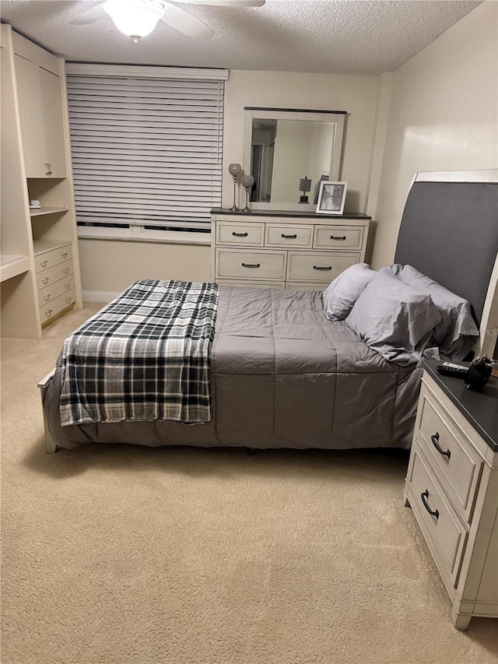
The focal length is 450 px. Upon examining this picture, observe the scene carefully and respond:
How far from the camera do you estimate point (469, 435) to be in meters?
1.43

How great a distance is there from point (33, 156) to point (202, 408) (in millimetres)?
2803

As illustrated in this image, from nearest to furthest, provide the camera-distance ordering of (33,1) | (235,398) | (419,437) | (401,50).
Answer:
(419,437)
(235,398)
(33,1)
(401,50)

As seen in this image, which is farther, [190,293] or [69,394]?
[190,293]

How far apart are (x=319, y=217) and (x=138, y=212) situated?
189 centimetres

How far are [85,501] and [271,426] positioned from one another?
3.02 ft

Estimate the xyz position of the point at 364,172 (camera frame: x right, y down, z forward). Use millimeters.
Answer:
(1141, -1575, 4492)

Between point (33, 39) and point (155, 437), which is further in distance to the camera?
point (33, 39)

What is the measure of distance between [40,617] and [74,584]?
5.6 inches

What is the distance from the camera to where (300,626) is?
149cm

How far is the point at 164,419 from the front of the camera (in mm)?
2232

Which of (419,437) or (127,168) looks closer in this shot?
(419,437)

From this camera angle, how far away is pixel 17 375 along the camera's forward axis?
3199 millimetres

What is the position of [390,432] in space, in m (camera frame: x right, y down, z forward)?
(0.70, 0.50, 2.26)

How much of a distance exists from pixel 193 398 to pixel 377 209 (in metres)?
3.09

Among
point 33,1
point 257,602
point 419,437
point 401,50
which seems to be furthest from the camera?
point 401,50

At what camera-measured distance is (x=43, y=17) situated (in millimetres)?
3012

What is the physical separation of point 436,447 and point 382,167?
3349 millimetres

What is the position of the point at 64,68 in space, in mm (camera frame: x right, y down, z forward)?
(-1643, -2345, 4043)

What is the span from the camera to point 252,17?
2854 mm

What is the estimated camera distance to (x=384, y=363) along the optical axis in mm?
2203

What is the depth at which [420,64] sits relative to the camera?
11.1 feet

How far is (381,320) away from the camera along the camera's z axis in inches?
90.5
